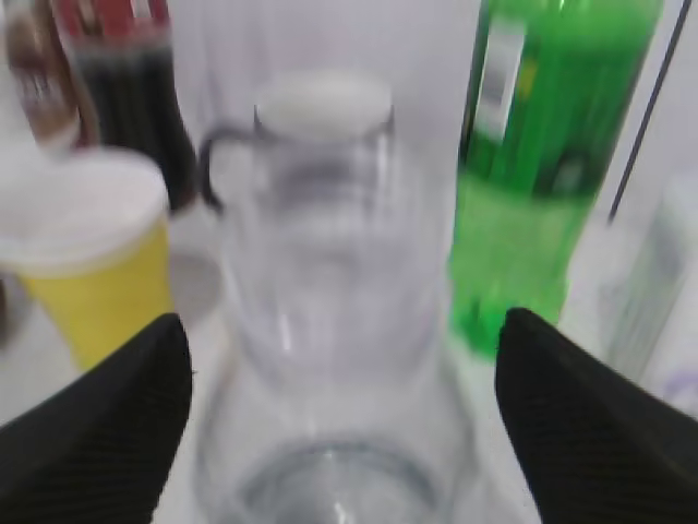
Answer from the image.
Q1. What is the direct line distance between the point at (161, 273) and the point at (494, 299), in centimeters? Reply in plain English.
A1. From the point at (161, 273) to the point at (494, 299) it is 15.2 centimeters.

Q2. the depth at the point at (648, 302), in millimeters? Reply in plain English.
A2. The point at (648, 302) has a depth from the camera of 223 millimeters.

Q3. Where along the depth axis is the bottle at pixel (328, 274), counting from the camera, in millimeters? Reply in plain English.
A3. Seen from the camera, the bottle at pixel (328, 274) lies at a depth of 308 millimeters.

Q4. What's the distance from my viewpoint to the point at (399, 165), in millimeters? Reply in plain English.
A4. The point at (399, 165) is at a depth of 397 millimeters.

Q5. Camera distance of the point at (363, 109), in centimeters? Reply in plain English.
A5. From the lens, the point at (363, 109) is about 31.1 centimeters away.

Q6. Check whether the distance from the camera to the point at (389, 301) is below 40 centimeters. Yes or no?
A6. yes

